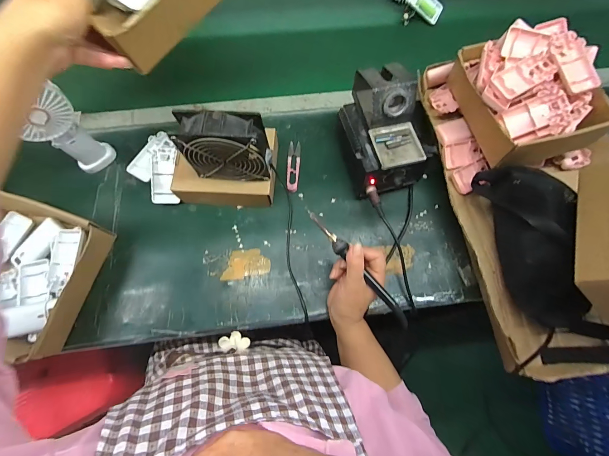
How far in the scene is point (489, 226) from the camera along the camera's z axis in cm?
51.1

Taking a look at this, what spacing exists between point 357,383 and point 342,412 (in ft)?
0.157

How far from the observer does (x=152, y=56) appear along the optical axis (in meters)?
0.374

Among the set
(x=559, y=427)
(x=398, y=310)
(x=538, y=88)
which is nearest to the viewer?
(x=398, y=310)

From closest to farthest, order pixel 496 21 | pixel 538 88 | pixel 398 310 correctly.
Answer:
pixel 398 310, pixel 538 88, pixel 496 21

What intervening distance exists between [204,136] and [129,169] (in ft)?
0.739

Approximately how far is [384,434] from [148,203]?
496 mm

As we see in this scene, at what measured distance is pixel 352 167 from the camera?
55.4cm

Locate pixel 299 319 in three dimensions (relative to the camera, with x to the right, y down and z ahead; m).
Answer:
(-0.007, 0.148, 0.475)

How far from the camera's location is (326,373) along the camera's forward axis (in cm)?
34.4

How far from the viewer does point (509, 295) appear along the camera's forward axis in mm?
478

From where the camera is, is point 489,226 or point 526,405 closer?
point 489,226

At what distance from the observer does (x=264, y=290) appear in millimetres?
490

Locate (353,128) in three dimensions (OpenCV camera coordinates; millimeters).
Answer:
(80, -163, 490)

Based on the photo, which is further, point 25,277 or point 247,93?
point 247,93

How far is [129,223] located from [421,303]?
513mm

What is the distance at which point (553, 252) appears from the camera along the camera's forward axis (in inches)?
15.26

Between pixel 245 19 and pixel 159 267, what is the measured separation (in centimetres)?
57.7

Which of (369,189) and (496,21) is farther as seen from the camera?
(496,21)

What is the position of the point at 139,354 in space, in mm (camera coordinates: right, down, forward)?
(-394, 303, 714)

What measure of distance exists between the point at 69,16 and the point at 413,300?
0.540 metres

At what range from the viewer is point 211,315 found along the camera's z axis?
1.572 feet

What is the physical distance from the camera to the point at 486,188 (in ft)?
1.746
